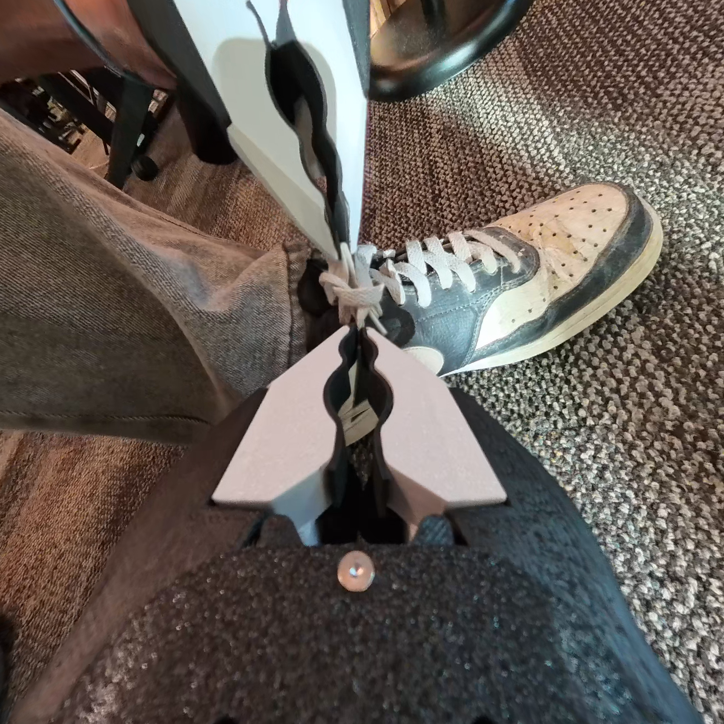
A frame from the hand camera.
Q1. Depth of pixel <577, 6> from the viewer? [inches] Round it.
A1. Roughly 13 in.

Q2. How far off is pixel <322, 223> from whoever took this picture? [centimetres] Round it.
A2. Roughly 14 cm.

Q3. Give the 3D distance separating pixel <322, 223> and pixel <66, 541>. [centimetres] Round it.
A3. Roughly 54 cm.

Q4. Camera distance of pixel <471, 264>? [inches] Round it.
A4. Roughly 7 in.

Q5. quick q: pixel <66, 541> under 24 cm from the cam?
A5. No.

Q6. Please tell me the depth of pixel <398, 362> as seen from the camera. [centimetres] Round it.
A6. Roughly 11 cm.

